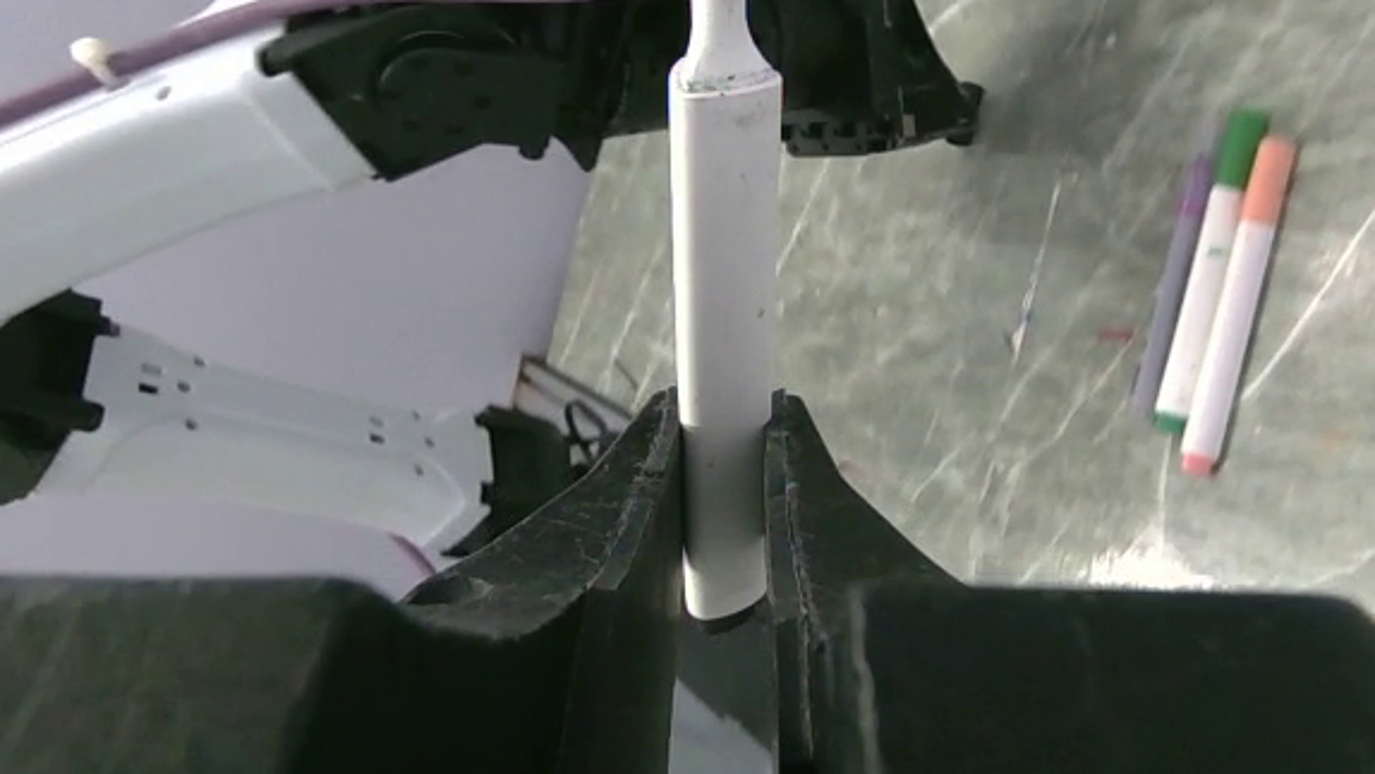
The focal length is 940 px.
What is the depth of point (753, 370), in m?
0.12
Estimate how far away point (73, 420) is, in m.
0.37
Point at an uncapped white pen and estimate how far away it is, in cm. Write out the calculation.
Position in the image: (724, 212)
Endpoints: (674, 249), (777, 249)
Apparent span = 777 - 674 = 103 px
Actual span ≈ 1.3 cm
Depth = focal length · actual span / apparent span = 940 · 1.3 / 103 = 11.9 cm
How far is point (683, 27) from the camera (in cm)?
31.5
